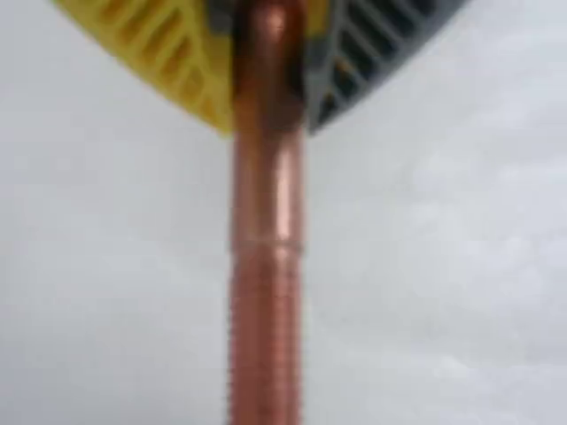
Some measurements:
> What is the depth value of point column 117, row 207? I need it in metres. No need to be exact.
Estimated at 0.20m.
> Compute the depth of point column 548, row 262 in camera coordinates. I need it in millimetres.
The camera is 211mm from point column 548, row 262.
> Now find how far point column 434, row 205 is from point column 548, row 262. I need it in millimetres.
Around 71mm, point to point.
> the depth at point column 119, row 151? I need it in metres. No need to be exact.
It's roughly 0.19m from the lens.
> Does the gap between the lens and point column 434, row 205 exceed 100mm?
Yes
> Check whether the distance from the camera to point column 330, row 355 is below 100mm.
No
